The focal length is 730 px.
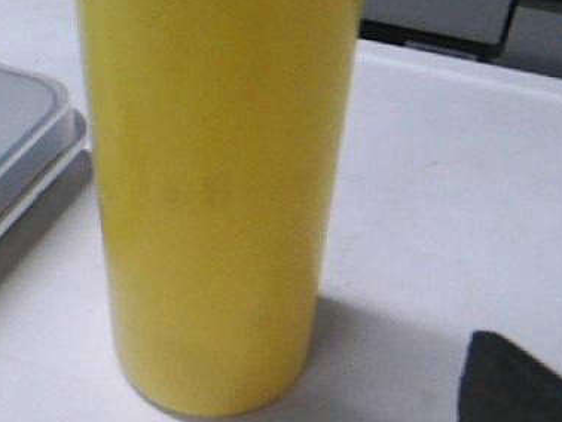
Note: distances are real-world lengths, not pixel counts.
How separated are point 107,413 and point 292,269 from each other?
0.243ft

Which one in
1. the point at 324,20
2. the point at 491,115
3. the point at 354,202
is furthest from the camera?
the point at 491,115

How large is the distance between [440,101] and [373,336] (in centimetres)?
15.9

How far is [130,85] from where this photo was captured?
0.475 ft

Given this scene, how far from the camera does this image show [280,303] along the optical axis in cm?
19.3

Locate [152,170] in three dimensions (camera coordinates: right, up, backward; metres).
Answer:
(-0.028, 0.009, -0.157)

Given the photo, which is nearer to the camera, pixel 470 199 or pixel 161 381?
pixel 161 381

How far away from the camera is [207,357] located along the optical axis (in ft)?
0.65

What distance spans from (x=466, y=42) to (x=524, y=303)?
0.19 meters

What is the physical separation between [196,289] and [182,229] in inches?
0.77

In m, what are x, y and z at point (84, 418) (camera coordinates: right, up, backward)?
(-0.057, -0.060, -0.211)

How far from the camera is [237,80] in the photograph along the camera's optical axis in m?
0.14

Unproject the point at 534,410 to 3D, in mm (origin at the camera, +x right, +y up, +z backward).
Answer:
(32, -25, -98)

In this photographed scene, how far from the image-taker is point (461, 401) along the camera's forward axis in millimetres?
125

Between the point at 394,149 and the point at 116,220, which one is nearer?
the point at 116,220

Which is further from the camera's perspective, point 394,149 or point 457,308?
point 394,149

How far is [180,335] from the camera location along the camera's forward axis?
192mm

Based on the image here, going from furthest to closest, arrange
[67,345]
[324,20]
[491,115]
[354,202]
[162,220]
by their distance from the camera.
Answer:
[491,115] → [354,202] → [67,345] → [162,220] → [324,20]

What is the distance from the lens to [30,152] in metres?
0.25

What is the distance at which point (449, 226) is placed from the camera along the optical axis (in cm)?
29.4

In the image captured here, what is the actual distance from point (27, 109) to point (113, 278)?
10.7 centimetres

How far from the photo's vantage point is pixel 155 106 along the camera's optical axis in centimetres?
14.6
